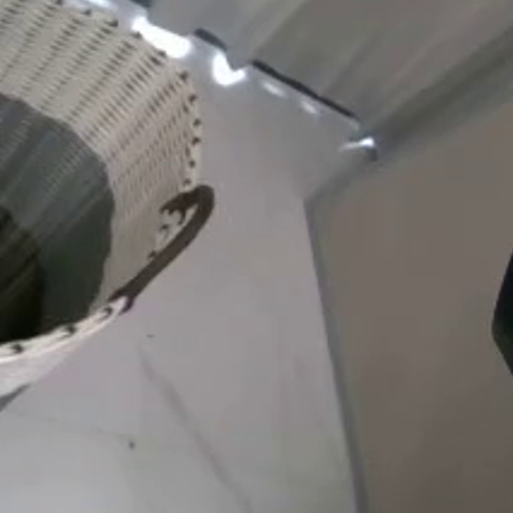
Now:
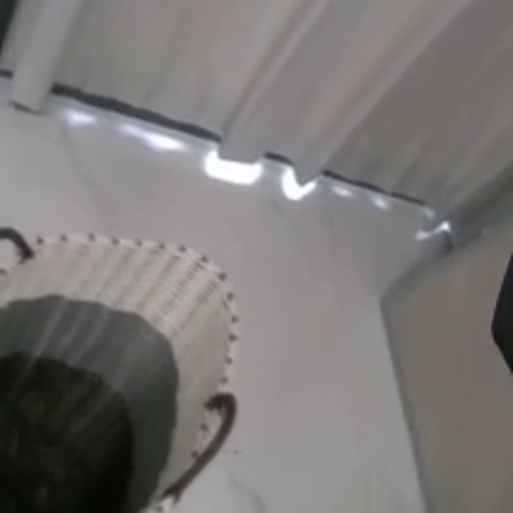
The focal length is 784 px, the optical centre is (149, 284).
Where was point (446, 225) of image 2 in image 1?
[371, 140]
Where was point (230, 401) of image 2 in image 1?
[196, 199]
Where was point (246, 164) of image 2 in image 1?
[176, 37]
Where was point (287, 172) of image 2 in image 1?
[218, 55]
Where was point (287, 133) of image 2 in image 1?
[224, 8]
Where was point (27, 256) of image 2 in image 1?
out of view
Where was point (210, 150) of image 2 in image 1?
[138, 15]
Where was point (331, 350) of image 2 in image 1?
[253, 245]
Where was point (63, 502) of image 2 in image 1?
out of view
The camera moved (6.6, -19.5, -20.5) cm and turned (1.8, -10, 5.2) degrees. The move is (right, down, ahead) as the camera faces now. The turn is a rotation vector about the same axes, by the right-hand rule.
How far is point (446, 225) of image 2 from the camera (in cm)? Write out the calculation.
Match in image 1: (371, 140)
Lens distortion: small
Without the rotation = (371, 140) rotated by (-1.8, 10, -5.2) degrees = (512, 129)
Parallax in y = 129 − 225 = -96 px
Pixels from centre = 129 − 284 = -155 px
Depth = (focal length × move down − pixels from centre × move ahead) ÷ parallax = (784 × (-19.5) − (-155) × (-20.5)) ÷ (-96) = (-15288 − 3177.5) ÷ (-96) = -18465.5 ÷ (-96) = 192.3 cm
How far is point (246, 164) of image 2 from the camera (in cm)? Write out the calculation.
Match in image 1: (176, 37)
Lens distortion: small
Without the rotation = (176, 37) rotated by (-1.8, 10, -5.2) degrees = (292, 52)
Parallax in y = 52 − 164 = -112 px
Pixels from centre = 52 − 284 = -232 px
Depth = (focal length × move down − pixels from centre × move ahead) ÷ parallax = (784 × (-19.5) − (-232) × (-20.5)) ÷ (-112) = (-15288 − 4756) ÷ (-112) = -20044 ÷ (-112) = 179.0 cm
